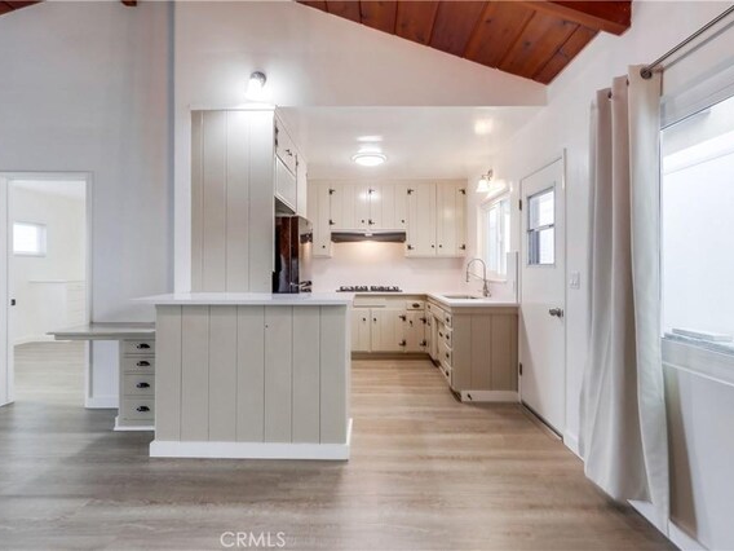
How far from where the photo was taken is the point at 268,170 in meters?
2.98

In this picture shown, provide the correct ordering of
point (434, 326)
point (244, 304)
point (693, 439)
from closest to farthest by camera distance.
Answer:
point (693, 439) < point (244, 304) < point (434, 326)

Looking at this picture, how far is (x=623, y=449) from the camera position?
5.84 feet

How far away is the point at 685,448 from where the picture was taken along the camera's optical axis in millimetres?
1642

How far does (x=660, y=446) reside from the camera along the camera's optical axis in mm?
1671

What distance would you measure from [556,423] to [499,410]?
56 cm

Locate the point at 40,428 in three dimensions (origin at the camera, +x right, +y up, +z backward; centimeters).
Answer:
(-239, -112, -297)

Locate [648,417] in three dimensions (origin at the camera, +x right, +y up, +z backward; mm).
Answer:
(1219, -613, -1681)

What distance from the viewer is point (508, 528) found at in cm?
179

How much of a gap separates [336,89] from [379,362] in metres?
3.17

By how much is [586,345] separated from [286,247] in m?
2.17

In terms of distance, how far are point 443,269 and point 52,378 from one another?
4760 mm

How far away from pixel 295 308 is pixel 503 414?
1.94 m

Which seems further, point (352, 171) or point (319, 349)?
point (352, 171)

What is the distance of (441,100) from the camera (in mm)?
2950

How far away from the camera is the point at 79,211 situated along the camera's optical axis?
7208mm

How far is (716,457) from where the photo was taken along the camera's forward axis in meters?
1.49

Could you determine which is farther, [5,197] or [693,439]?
[5,197]

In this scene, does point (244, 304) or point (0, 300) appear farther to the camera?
point (0, 300)

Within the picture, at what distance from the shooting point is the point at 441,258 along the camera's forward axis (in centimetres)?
552

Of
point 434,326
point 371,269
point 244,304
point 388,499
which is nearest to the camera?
point 388,499

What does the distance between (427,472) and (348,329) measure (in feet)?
3.19

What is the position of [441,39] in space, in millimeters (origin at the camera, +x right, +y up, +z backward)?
(537, 1697, -2830)
